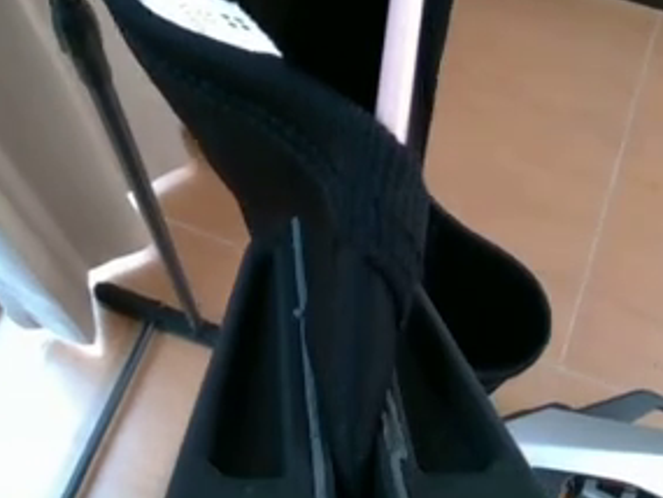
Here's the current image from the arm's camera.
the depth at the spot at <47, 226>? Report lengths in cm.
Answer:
about 105 centimetres
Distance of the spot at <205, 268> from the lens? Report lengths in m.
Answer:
about 1.35 metres
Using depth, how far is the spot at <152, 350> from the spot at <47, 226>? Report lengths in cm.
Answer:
about 33 centimetres
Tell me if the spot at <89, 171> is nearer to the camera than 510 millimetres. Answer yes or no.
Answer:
no
